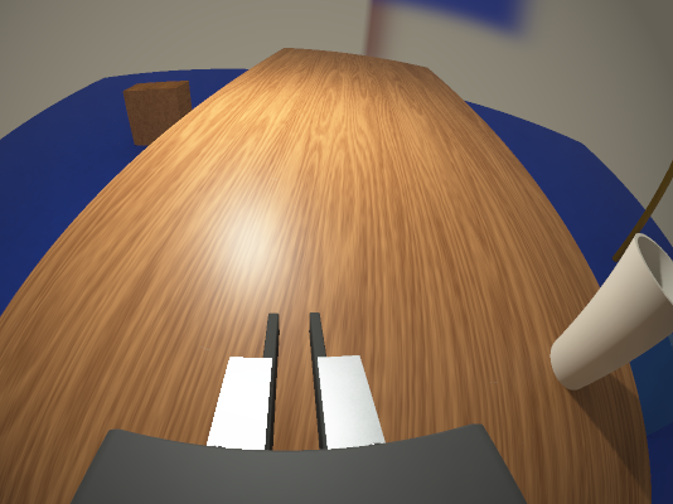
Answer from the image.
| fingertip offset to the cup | Right: 0.190 meters, down: 0.003 meters and back: 0.029 meters |
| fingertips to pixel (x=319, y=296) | 0.070 meters |
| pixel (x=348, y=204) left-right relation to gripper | Right |
